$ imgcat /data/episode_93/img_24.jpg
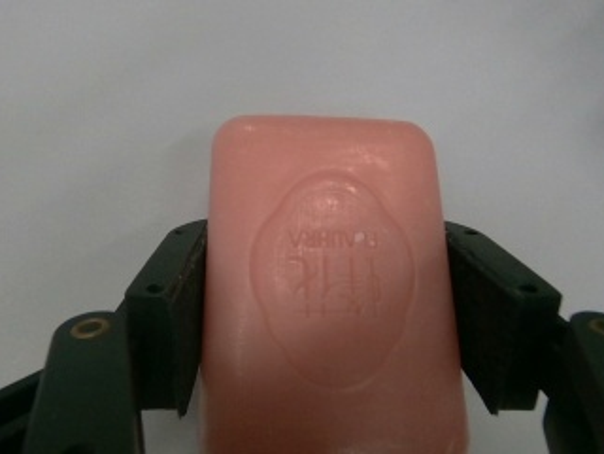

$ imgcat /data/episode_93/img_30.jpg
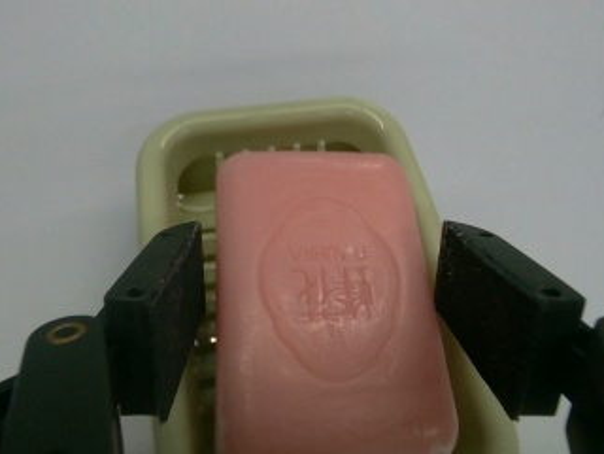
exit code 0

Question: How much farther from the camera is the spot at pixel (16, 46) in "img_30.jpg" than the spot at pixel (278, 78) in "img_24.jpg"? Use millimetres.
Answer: 39 mm

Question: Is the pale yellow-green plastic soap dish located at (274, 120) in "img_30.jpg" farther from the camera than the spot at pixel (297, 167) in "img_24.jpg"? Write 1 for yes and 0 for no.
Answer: 1

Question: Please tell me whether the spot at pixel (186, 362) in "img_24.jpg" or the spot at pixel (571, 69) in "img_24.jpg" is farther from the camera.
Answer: The spot at pixel (571, 69) in "img_24.jpg"

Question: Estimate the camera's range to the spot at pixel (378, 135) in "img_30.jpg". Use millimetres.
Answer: 134 mm

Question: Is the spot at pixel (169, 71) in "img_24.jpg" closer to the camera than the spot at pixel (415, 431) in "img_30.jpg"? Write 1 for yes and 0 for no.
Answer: 0

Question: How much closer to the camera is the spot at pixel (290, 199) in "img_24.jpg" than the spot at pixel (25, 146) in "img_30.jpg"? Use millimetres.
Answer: 73 mm

